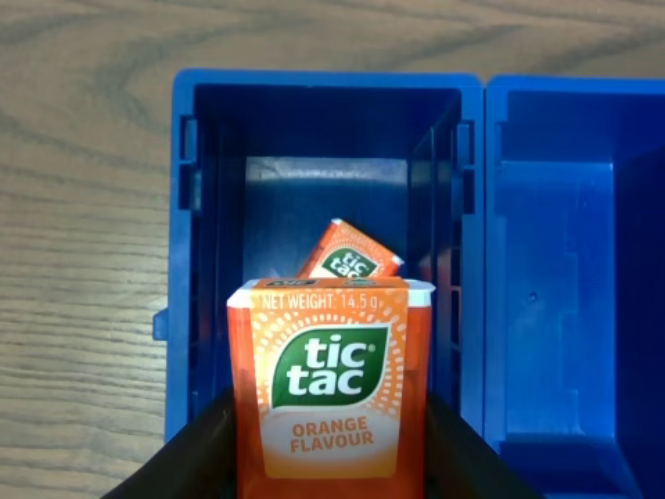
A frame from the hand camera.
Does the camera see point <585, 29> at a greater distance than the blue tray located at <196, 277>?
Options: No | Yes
Yes
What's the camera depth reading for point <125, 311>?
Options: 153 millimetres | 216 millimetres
216 millimetres
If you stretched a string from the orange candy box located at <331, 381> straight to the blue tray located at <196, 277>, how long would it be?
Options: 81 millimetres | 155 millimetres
81 millimetres
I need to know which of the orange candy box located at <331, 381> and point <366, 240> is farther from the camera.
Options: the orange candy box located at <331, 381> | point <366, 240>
point <366, 240>
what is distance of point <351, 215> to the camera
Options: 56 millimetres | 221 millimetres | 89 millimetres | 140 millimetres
221 millimetres
